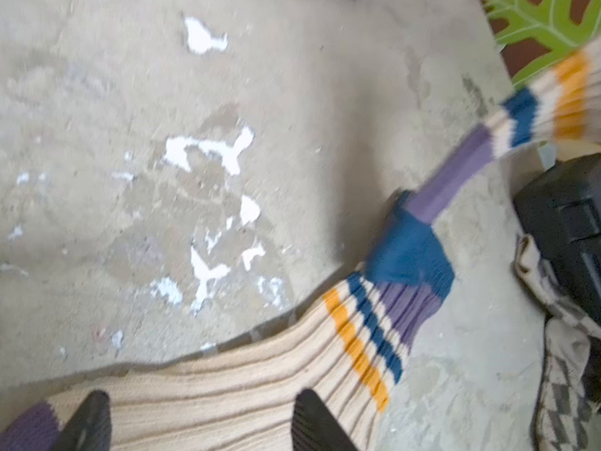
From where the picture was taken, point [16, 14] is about 13.5 centimeters away.
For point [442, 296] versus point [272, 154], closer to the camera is point [272, 154].
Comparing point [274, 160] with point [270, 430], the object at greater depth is point [274, 160].
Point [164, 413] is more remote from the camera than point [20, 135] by 2.1 centimeters.
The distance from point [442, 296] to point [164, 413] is 22.4 centimeters.
